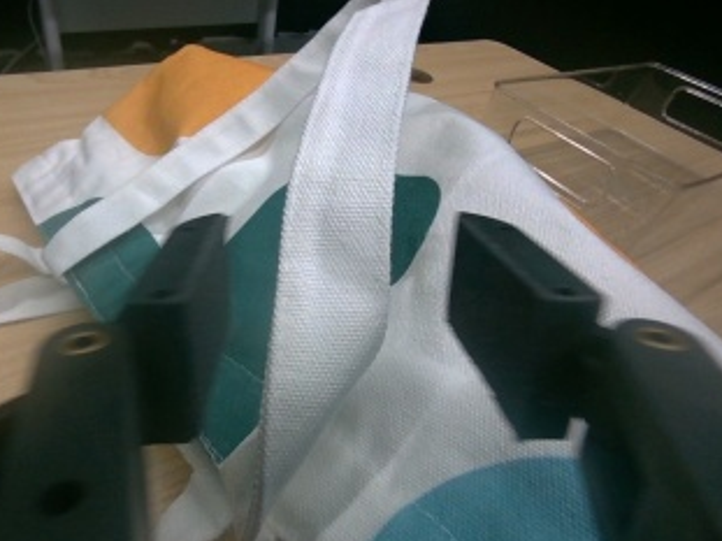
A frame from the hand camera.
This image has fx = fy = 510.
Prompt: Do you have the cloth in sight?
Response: yep

